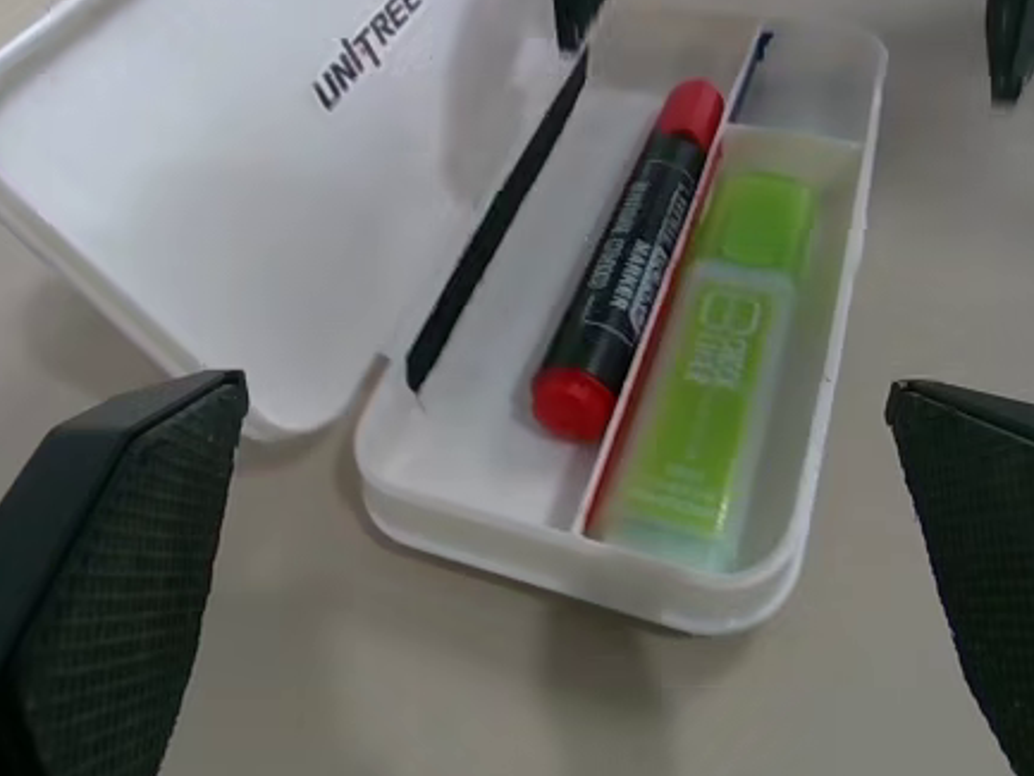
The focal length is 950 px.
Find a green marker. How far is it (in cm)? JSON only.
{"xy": [676, 509], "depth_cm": 17.7}
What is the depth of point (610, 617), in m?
0.17
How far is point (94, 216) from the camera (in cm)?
17.0
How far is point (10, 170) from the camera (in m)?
0.16
